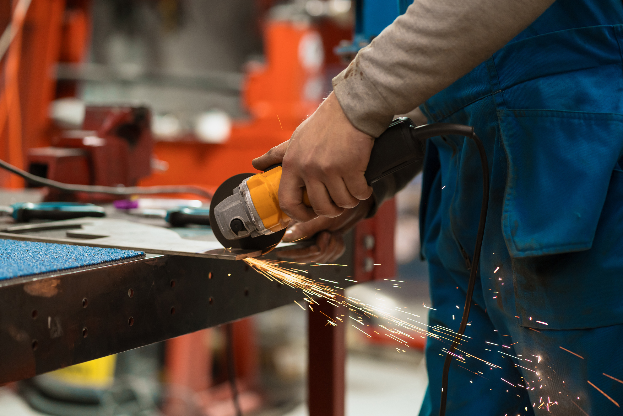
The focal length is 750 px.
Query: Does the camera see pixel (477, 18) from a shorter distance than the angle grinder at (260, 190)? (Y/N)
Result: Y.
Query: Does the cutting disc sit beyond the 600 millimeters mark from the camera? (Y/N)
Result: Y.
Query: Compute the depth of pixel (546, 190) in camera coordinates. Use millimetres.
Result: 850
Query: From where this photo was taken, how far away is pixel (99, 290) (millimetres)?
Result: 817
Query: For this image, determine the depth of pixel (582, 70). Use millimetres.
Result: 857
